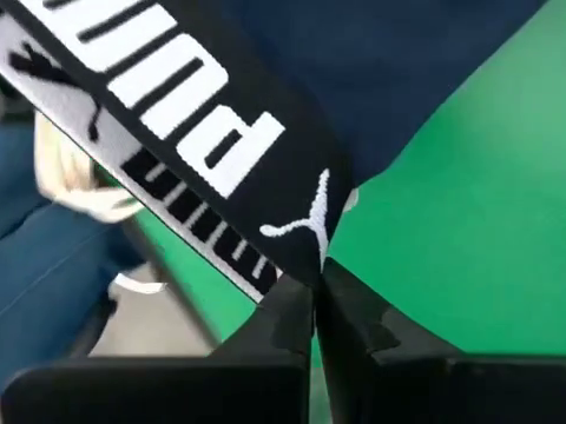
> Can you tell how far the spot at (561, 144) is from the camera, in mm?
239 mm
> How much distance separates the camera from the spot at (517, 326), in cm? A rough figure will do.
28 cm
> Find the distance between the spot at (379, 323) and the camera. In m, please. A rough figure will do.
0.07 m
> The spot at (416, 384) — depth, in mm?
48 mm
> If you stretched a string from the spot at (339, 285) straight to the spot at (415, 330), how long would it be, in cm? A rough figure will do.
2 cm
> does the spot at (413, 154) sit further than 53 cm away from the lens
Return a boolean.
false
